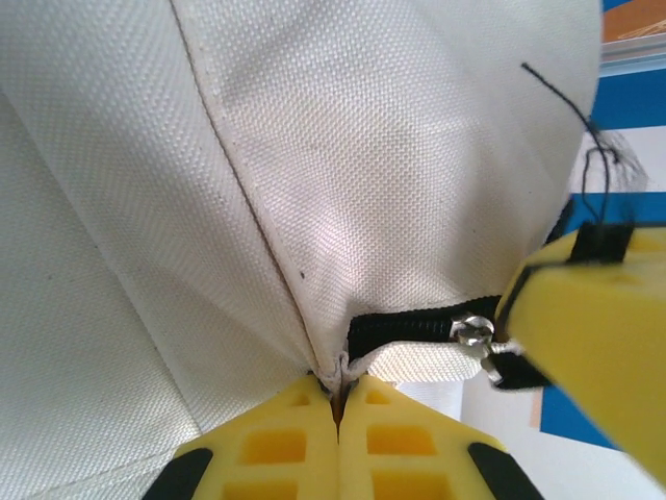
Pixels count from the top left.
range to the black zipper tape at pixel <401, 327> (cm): 10.0
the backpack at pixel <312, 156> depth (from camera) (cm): 8.6
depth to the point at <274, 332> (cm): 9.2
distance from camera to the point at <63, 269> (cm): 9.0
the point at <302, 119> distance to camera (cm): 8.3
